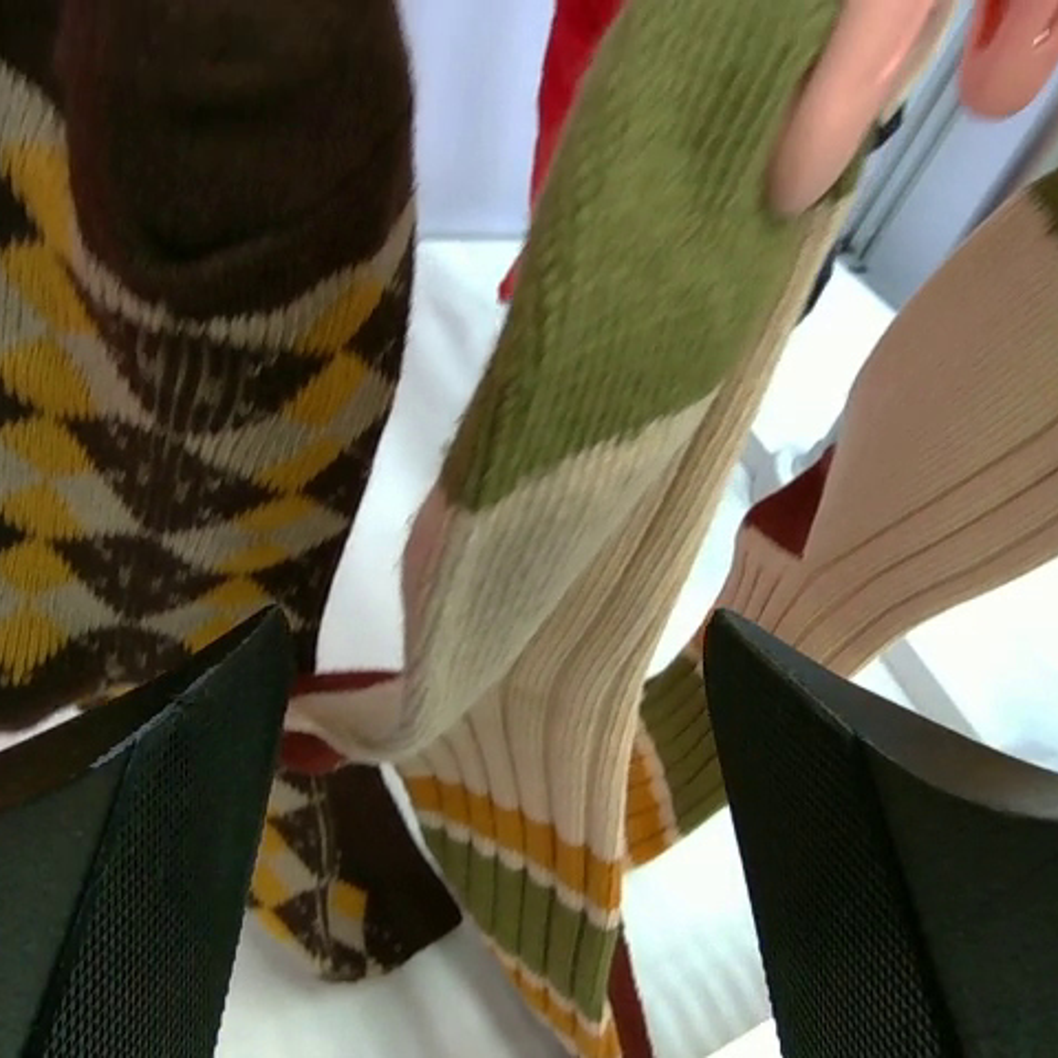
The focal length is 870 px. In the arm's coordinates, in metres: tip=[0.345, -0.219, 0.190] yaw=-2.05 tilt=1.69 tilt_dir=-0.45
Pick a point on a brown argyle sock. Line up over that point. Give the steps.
Brown argyle sock: pixel (164, 219)
Where the gripper would land: (356, 984)
Offset right in the image ≈ -0.055 m
Offset up in the image ≈ 0.000 m
Image right, in the arm's axes = (cos(yaw), sin(yaw)) = (cos(-2.05), sin(-2.05)) = (-0.461, -0.887)
Image up, in the arm's axes = (-sin(yaw), cos(yaw)) = (0.887, -0.461)
Move = offset right · image right + offset up · image up = -0.055 · (-0.461, -0.887) + 0.000 · (0.887, -0.461) = (0.025, 0.049) m
New position = tip + move = (0.345, -0.219) + (0.025, 0.049) = (0.370, -0.170) m
Length of the move = √(0.025² + 0.049²) = 0.055 m
Lined up before the move (within 0.02 m)? 0.055 ≥ 0.02, so no
